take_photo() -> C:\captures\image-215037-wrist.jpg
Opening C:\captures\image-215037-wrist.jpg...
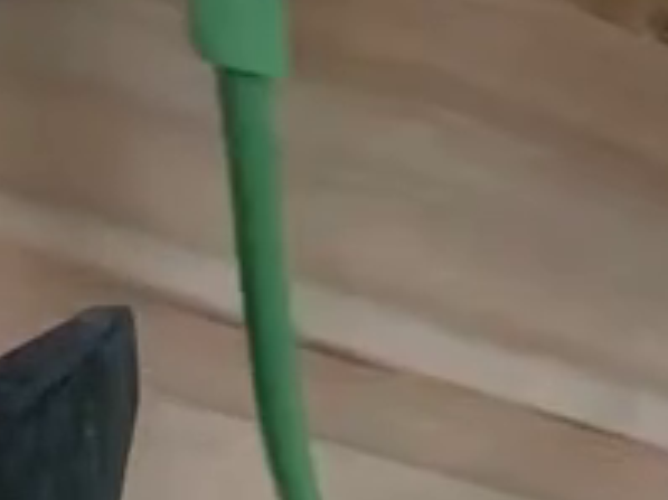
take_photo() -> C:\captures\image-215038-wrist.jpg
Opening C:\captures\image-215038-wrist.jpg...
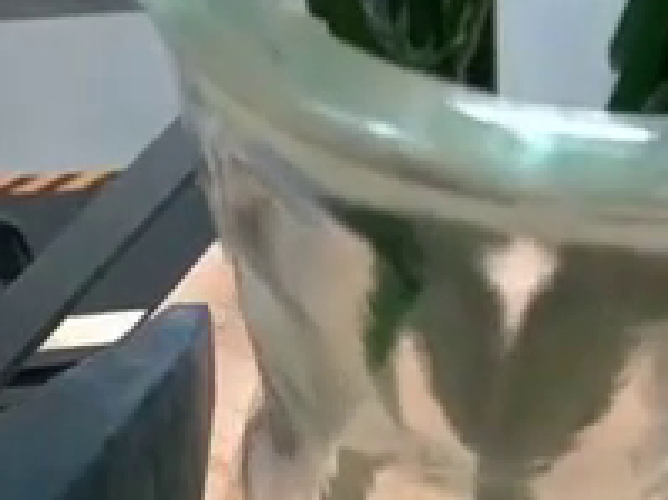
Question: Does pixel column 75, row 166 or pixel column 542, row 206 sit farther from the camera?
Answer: pixel column 75, row 166

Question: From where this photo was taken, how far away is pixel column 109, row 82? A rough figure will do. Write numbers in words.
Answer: one hundred seventy centimetres

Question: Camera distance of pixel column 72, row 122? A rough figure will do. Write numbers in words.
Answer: one hundred sixty-four centimetres

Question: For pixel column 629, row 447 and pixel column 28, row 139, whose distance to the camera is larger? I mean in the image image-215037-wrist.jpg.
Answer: pixel column 629, row 447

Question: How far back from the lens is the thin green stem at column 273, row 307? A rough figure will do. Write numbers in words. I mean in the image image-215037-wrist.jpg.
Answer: eleven centimetres

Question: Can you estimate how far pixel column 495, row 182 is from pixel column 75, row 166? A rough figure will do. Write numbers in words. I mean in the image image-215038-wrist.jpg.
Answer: one hundred fifty-eight centimetres

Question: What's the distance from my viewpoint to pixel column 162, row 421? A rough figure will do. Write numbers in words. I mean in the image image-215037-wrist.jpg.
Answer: twelve centimetres

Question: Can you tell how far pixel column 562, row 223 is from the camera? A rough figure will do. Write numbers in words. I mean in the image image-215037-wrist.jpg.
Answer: eleven centimetres

